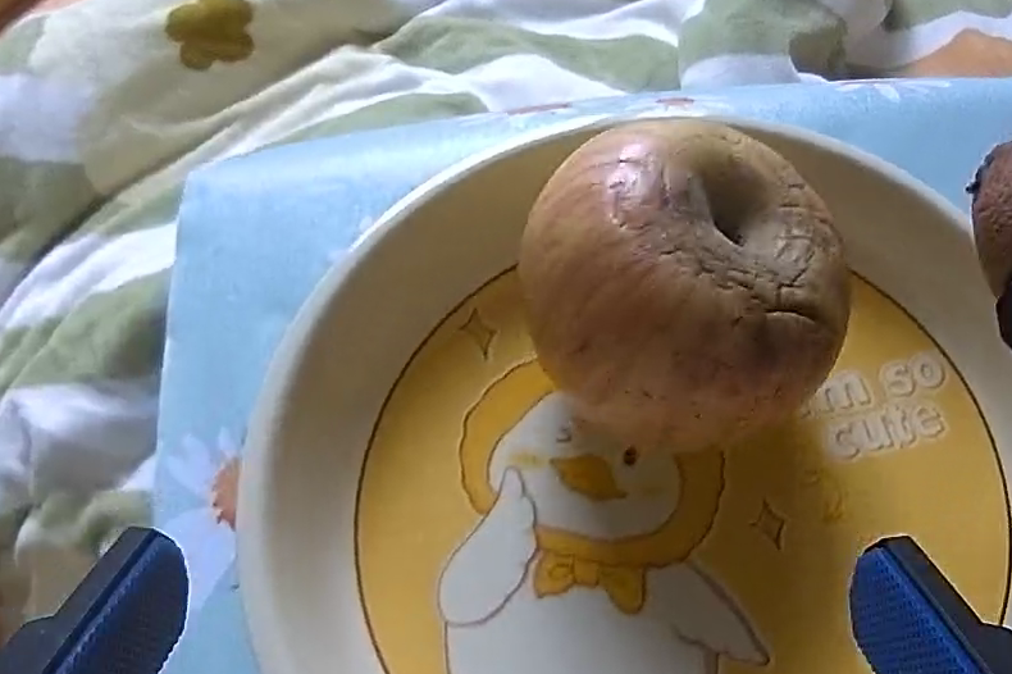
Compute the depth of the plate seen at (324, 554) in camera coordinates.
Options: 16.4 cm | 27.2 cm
16.4 cm
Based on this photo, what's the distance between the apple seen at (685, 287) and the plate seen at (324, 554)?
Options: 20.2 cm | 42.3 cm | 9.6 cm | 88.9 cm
9.6 cm
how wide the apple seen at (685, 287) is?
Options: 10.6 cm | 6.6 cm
6.6 cm
